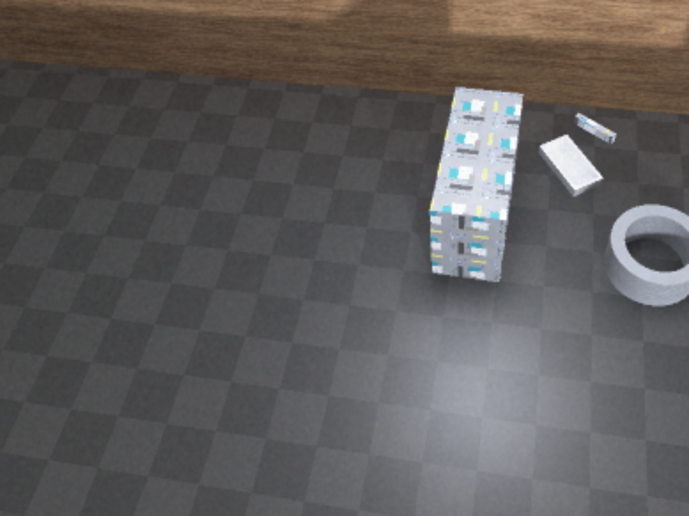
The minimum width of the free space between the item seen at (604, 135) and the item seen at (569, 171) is 3.3 centimetres.
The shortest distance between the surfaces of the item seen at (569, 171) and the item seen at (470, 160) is 3.6 centimetres.
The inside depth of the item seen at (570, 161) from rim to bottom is 1.0 centimetres.
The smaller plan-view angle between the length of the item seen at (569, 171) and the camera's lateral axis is 67°.
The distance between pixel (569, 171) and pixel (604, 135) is 7.5 centimetres.
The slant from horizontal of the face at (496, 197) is 0°.
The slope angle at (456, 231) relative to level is 90°.
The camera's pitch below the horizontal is 57°.
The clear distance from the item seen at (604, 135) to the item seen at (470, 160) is 10.7 centimetres.
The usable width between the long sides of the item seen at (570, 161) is 3.4 centimetres.
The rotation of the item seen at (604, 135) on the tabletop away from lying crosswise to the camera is 45°.
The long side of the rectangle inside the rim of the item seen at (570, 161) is 7.4 centimetres.
